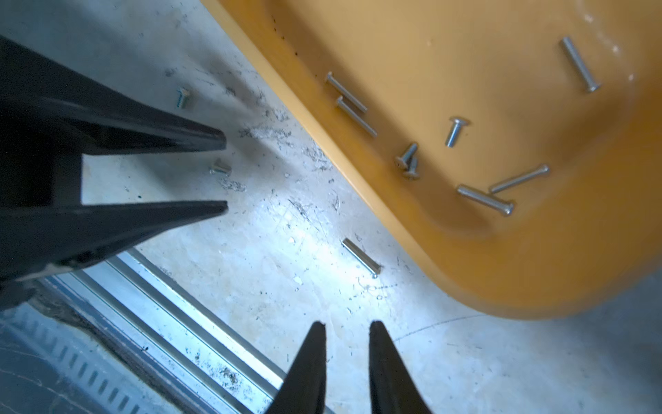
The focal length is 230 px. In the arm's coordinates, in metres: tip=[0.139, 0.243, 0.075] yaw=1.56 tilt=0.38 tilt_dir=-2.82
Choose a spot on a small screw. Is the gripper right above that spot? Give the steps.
Small screw: at (410, 173)
Where the gripper would land: (348, 270)
Error right in the picture ≈ 0.037 m
Error up in the picture ≈ 0.063 m
Picture right, in the arm's axes = (cos(yaw), sin(yaw)) = (cos(1.56), sin(1.56)) = (0.011, 1.000)
Picture up, in the arm's axes = (-sin(yaw), cos(yaw)) = (-1.000, 0.011)
Move = error right × picture right + error up × picture up = 0.037 × (0.011, 1.000) + 0.063 × (-1.000, 0.011) = (-0.063, 0.038) m
Goal = tip + move = (0.139, 0.243) + (-0.063, 0.038) = (0.076, 0.281) m
Distance to move = √((-0.063)² + 0.038²) = 0.074 m
Lined up (within 0.02 m)? 0.074 ≥ 0.02, so no
